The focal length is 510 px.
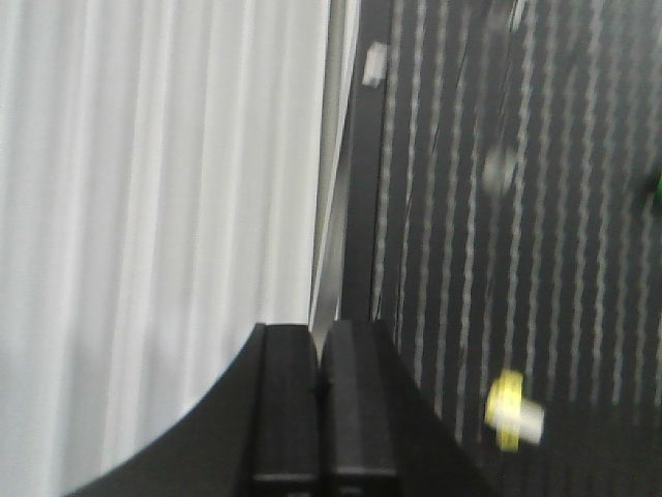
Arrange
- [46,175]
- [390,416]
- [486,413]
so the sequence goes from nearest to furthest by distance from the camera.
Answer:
[390,416]
[486,413]
[46,175]

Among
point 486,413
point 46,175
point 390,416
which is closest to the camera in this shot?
point 390,416

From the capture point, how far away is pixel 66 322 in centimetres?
104.6

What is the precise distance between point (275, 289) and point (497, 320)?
2.472ft

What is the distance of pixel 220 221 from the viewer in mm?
1078

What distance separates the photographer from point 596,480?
35.9 centimetres

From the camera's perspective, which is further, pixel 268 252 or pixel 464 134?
pixel 268 252

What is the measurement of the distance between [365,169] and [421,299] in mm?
99

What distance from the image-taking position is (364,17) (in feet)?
1.183

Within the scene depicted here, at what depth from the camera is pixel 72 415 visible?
104.4cm

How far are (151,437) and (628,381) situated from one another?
0.942 meters

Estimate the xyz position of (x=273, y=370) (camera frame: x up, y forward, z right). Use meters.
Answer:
(-0.026, 0.092, -0.008)

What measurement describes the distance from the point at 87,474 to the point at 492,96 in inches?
39.96

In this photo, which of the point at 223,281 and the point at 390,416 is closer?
the point at 390,416

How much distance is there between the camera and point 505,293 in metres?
0.359

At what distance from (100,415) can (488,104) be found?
1018 mm

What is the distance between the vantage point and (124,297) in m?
1.066

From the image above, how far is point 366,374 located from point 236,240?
3.296 feet

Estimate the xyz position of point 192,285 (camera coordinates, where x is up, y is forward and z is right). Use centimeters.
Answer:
(-12.4, 107.5, -26.3)

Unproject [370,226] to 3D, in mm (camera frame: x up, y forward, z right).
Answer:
(0, 357, 37)

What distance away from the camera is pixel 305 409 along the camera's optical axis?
83mm

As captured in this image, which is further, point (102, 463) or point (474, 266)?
point (102, 463)

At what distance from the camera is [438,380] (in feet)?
1.167
